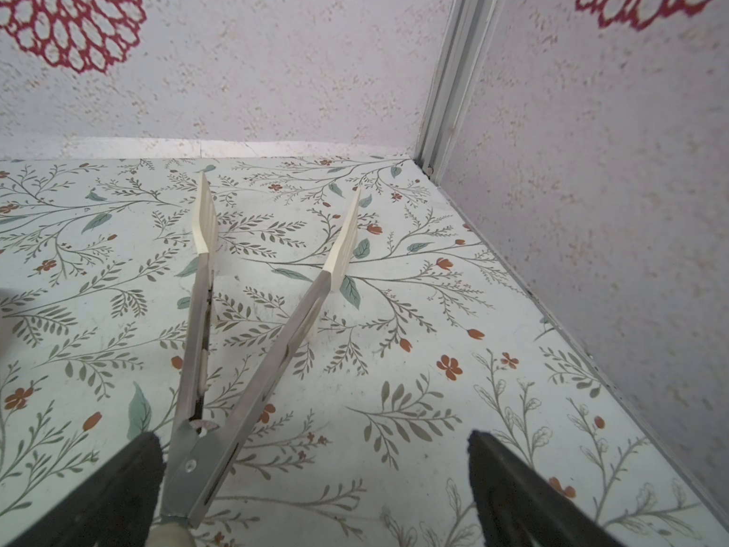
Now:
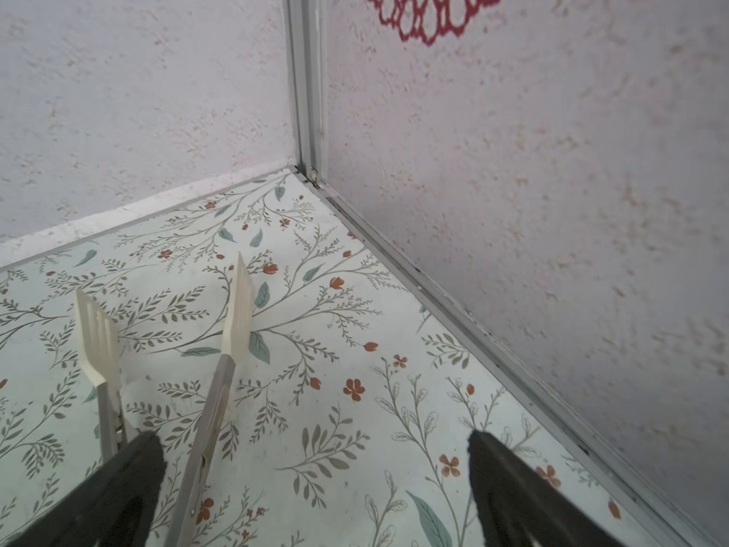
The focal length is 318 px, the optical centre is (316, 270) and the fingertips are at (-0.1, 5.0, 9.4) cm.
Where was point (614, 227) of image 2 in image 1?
out of view
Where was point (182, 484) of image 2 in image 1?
[252, 379]
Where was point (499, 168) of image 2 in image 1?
[704, 178]
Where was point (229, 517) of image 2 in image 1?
[289, 431]
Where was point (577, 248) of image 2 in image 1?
out of view
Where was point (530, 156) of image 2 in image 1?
out of view
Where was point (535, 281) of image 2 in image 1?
[717, 329]
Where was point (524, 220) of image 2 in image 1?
[724, 248]
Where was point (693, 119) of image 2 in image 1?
out of view
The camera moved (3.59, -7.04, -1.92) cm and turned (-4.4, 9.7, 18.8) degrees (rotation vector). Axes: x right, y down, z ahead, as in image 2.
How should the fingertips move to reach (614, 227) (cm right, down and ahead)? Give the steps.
Match in image 1: out of view, so can't triangulate
Depth by eye ≈ 20.8 cm
Right of the camera ≈ 19.6 cm
Down from the camera ≈ -2.6 cm
From the fingertips = (right, down, depth) - fingertips = (19.6, -2.6, 20.8) - (-0.1, 5.0, 9.4) = (19.7, -7.6, 11.4) cm
Would closing now pinch that exact spot? no
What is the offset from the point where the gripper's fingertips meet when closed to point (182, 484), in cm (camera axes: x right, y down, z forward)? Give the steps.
Match in image 1: (252, 379)
Lens distortion: small
Without the rotation = (252, 379) rotated by (4.4, -9.7, -18.8) degrees = (233, 380)
Shift in y = 380 - 484 = -104 px
Pixels from centre = 380 - 270 = 110 px
Depth = (focal length * move down - pixels from centre * move ahead) / shift = (318 * (-7.04) - 110 * (-1.92)) / (-104) = (-2238.72 - (-211.2)) / (-104) = -2027.52 / (-104) = 19.5 cm
Right of the camera ≈ -8.3 cm
Down from the camera ≈ 12.4 cm
From the fingertips = (right, down, depth) - fingertips = (-8.3, 12.4, 19.5) - (-0.1, 5.0, 9.4) = (-8.2, 7.4, 10.1) cm
Would closing now pinch that exact spot? no
